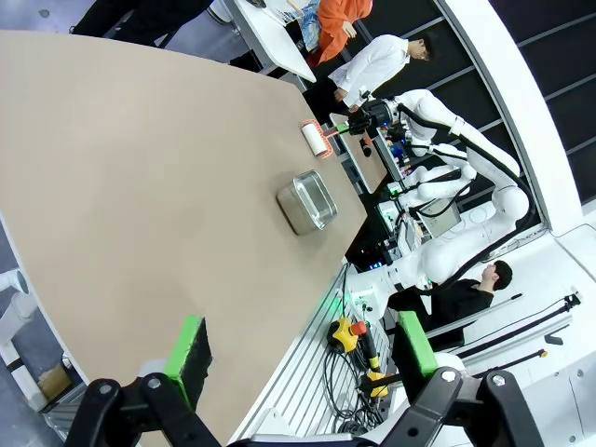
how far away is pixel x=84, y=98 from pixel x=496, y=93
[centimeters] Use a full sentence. Pixel x=496, y=93 and pixel x=84, y=98 are 491.9 cm apart.
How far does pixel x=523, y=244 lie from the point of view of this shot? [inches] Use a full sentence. Pixel x=523, y=244 appears at a camera distance of 174.9 in.
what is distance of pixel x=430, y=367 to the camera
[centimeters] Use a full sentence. The range from the camera to pixel x=430, y=367 is 10.6 cm.
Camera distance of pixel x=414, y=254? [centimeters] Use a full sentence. Pixel x=414, y=254 is at a depth of 114.3 cm.
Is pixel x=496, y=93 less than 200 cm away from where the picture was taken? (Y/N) N
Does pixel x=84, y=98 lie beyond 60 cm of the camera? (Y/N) N
